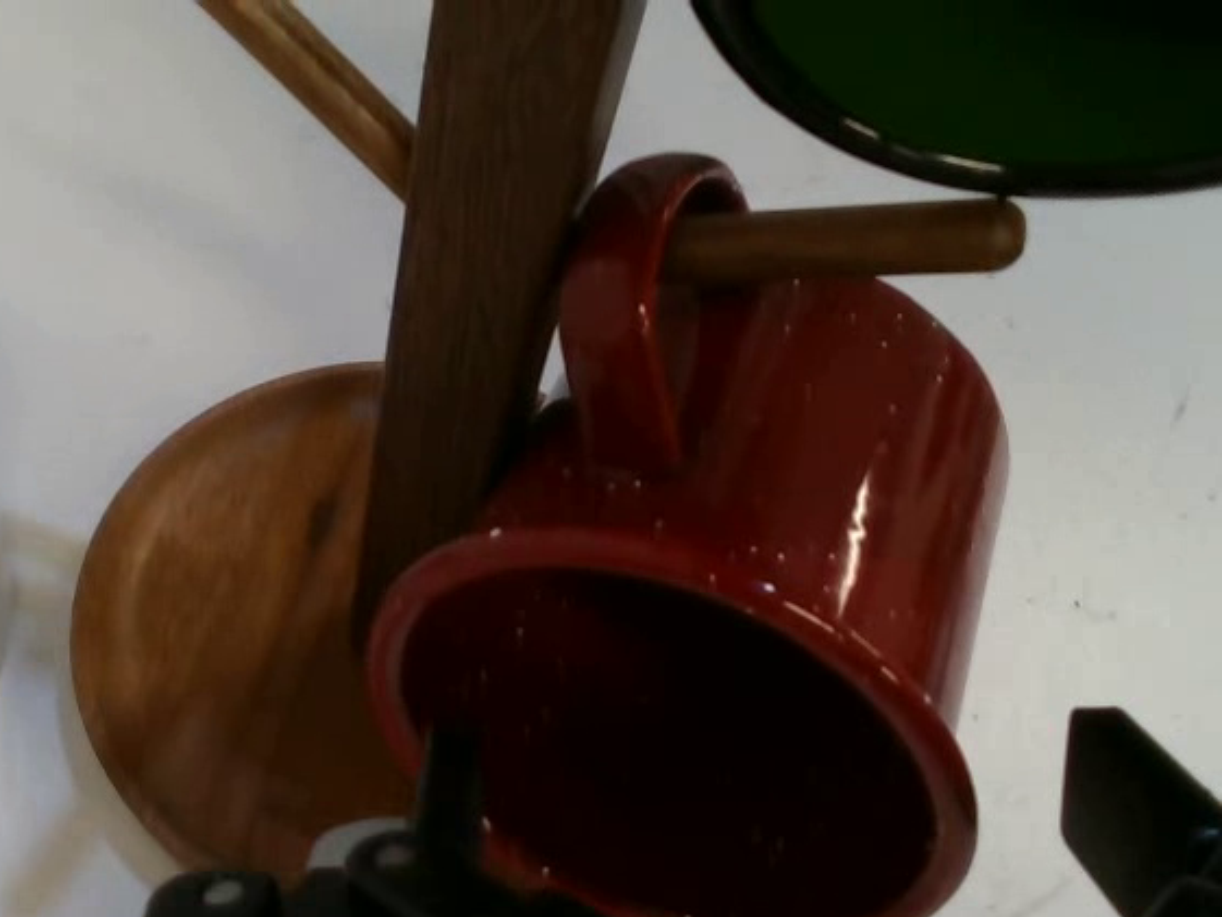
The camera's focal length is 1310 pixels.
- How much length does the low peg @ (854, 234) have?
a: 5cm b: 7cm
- a
